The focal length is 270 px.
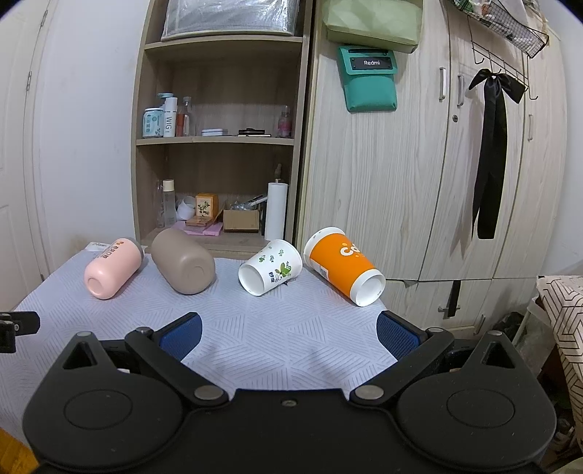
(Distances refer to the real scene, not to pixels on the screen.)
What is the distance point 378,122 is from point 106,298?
2.237 feet

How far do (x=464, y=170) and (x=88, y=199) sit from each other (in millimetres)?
1515

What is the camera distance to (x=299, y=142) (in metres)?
0.669

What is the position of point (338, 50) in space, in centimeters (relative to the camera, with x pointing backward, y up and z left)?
(-51.2, 48.6, -12.4)

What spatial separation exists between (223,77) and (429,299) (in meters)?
1.073

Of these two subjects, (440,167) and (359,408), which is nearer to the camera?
(359,408)

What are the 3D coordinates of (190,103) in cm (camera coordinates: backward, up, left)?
(-84.6, 55.0, 35.6)

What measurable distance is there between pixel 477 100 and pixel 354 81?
16.04 inches

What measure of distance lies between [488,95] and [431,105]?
0.576ft

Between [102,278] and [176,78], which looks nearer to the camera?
[102,278]

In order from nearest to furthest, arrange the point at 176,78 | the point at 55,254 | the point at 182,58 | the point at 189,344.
1. the point at 189,344
2. the point at 182,58
3. the point at 176,78
4. the point at 55,254

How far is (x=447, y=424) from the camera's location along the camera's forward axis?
4.0cm

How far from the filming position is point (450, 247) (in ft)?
2.416

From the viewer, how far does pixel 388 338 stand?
0.387 feet

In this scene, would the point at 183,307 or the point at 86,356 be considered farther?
the point at 183,307

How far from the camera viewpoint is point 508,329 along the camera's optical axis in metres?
0.820

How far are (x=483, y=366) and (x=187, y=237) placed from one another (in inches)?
15.85

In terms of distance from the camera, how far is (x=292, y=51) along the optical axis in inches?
25.30

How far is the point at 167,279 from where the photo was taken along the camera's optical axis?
14.64 inches

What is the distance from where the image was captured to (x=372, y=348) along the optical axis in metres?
0.303

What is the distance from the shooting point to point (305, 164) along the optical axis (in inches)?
25.31

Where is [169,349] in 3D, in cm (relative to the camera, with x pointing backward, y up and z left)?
(-9.5, -3.8, 4.6)

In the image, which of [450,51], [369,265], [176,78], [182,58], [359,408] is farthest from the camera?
[176,78]
